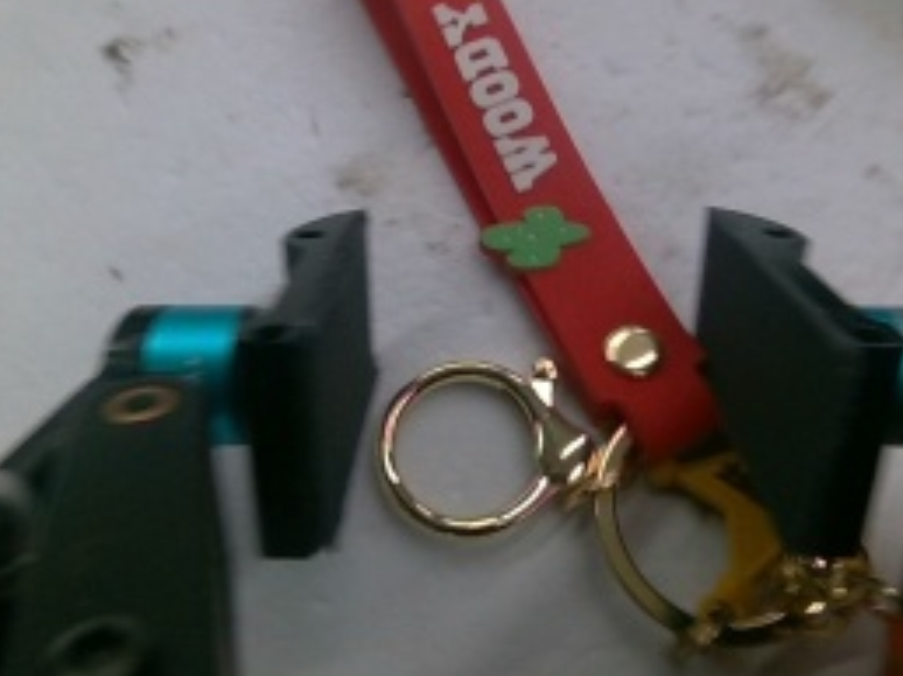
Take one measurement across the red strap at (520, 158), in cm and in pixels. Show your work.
True size ~ 1.8 cm
Opposite edges: (464, 189), (569, 133)
Apparent size = sqrt((569 - 464)**2 + (189 - 133)**2) = 119 px
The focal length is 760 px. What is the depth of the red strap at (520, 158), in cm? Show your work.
Depth = focal length * true size / apparent size = 760 * 1.8 / 119 = 11.5 cm
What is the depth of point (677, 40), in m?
0.137
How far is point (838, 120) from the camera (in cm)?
13.0
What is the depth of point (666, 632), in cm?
9.4
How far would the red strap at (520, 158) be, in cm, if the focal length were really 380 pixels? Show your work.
Depth = focal length * true size / apparent size = 380 * 1.8 / 119 = 5.7 cm
